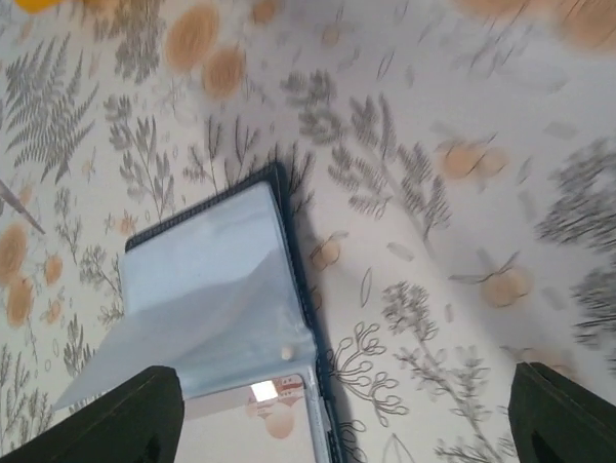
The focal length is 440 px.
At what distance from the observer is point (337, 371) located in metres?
0.16

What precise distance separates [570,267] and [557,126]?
0.05m

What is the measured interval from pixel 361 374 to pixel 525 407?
0.247 ft

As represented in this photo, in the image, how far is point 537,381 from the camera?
0.268ft

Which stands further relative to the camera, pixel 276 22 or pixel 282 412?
pixel 276 22

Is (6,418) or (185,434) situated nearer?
(185,434)

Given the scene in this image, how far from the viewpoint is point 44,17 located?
0.36 metres

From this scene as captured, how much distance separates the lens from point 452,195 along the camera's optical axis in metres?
0.15

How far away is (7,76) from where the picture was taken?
1.232ft

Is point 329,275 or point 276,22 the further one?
point 276,22

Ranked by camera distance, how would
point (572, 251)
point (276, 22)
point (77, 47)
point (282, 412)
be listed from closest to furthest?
1. point (572, 251)
2. point (282, 412)
3. point (276, 22)
4. point (77, 47)

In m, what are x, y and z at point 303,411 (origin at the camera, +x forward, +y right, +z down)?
(0.163, -0.001, 0.066)

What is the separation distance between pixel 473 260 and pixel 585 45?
7.9 centimetres

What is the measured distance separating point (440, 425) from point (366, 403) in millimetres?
27

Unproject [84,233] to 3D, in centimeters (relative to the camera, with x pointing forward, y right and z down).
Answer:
(27.0, -13.1, 0.1)

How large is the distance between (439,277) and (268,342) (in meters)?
0.07

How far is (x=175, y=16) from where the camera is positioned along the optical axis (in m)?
0.27

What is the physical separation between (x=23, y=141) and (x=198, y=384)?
0.25 m

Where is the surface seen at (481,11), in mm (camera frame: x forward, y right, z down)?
(159, 65, -82)

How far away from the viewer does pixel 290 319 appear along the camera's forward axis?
17.6cm

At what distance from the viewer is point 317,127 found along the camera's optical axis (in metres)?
0.19

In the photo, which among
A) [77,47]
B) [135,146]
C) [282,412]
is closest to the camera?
[282,412]

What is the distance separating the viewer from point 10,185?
333 mm
